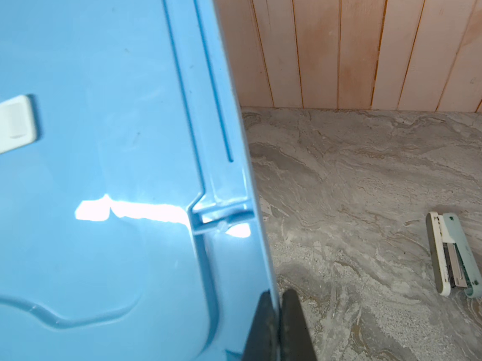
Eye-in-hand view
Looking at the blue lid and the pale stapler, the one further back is the pale stapler.
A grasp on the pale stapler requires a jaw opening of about 5.1 centimetres.
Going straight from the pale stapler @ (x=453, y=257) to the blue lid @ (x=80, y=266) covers 42.6 centimetres.
